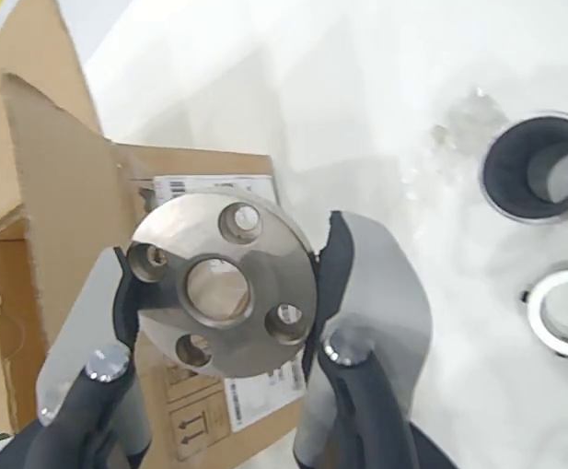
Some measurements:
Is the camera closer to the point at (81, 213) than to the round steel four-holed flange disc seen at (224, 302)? No
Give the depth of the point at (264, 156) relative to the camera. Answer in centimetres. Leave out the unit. 38.4
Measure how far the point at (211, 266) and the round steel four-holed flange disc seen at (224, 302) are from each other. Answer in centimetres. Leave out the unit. 1.0
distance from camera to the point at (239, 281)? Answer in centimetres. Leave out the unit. 11.7
